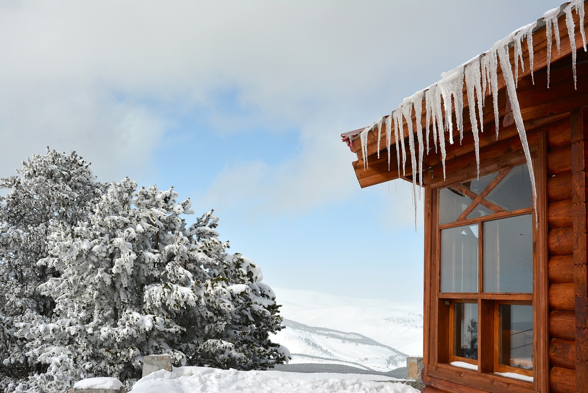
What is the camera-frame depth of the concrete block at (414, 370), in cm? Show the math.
Opposite edges: (416, 356), (416, 380)
True size parallel to the image plane ≈ 36.1 cm
Apparent size = 380 - 356 = 24 px
Focal length ≈ 490 px
Distance from the camera = focal length · true size / apparent size = 490 · 36.1 / 24 = 737.0 cm
